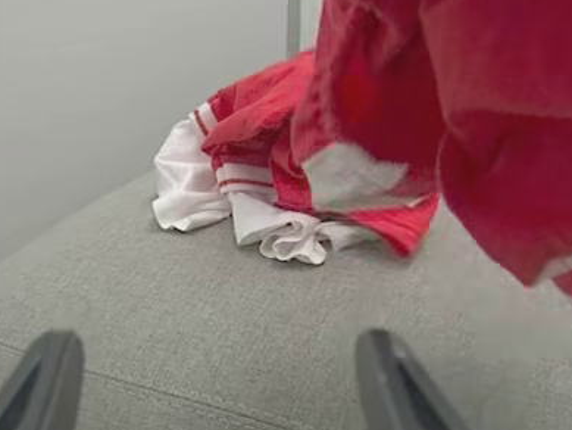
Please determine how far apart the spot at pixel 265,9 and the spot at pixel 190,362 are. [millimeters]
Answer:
Straight line: 1120 millimeters.
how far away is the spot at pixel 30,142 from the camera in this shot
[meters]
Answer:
0.850 meters, roughly.
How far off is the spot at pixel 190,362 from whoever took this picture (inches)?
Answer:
13.9 inches.
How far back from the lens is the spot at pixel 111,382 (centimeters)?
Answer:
Its depth is about 35.8 centimeters.
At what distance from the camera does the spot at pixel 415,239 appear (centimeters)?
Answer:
The camera is 40.2 centimeters from the spot at pixel 415,239.
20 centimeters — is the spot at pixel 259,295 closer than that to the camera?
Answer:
No.
